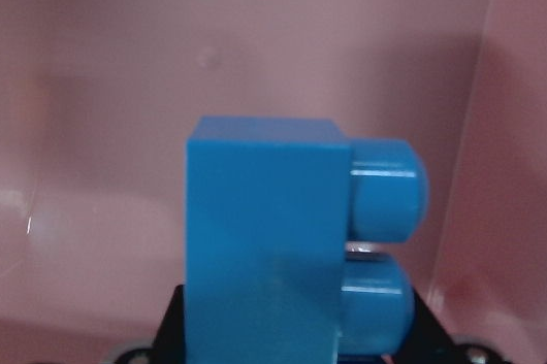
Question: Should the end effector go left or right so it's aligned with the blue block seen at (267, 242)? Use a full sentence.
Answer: From the hand's current position, the blue block seen at (267, 242) is to the left.

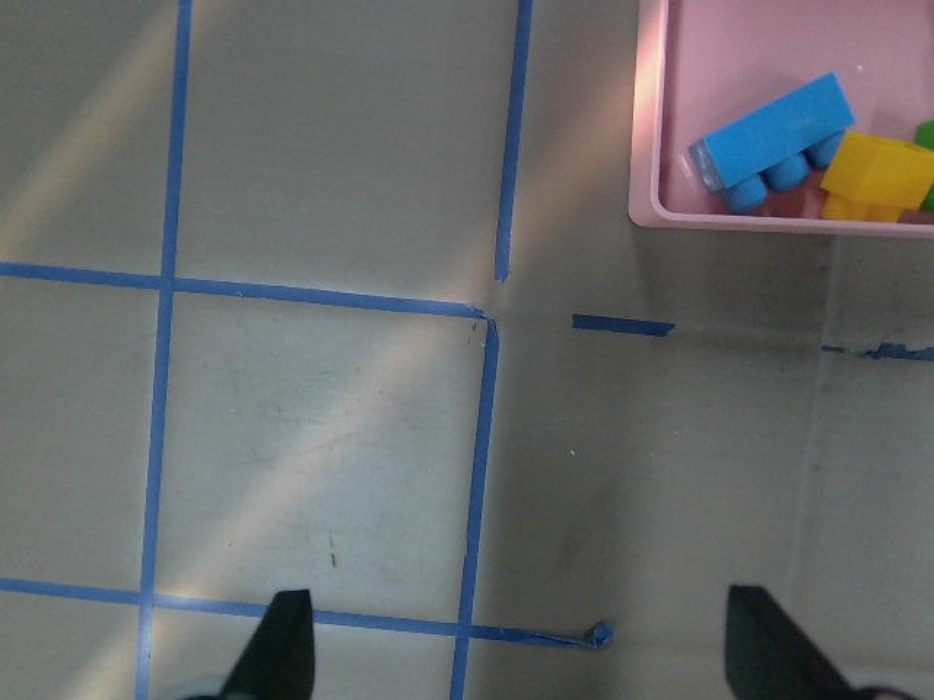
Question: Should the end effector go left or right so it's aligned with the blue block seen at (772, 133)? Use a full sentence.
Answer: From the hand's current position, the blue block seen at (772, 133) is to the right.

